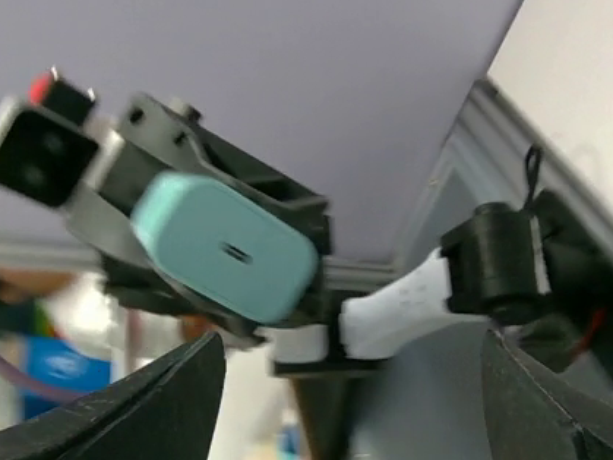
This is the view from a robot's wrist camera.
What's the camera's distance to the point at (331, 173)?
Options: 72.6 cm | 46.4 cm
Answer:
72.6 cm
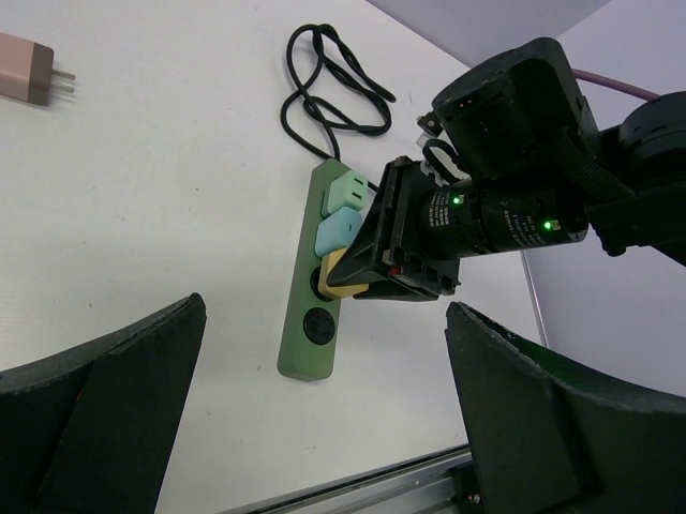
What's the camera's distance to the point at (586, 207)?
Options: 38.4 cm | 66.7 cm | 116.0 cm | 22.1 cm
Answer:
22.1 cm
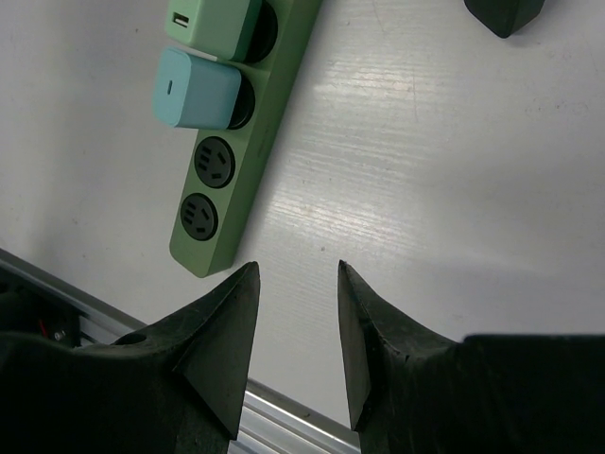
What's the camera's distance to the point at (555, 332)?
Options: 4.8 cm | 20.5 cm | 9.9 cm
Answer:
20.5 cm
